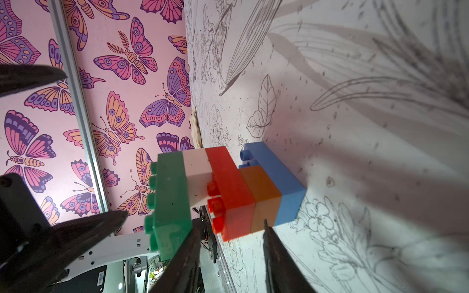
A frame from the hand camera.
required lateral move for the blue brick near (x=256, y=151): Right
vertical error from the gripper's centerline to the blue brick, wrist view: Up: 1.5cm
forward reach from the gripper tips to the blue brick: 6.9cm
